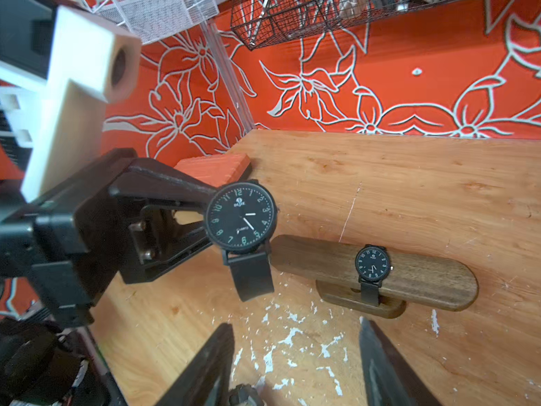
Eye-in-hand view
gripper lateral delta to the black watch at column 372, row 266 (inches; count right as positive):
3
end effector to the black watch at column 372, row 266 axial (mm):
118
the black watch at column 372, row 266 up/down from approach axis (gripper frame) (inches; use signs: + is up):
-3
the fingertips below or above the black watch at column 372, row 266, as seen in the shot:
below
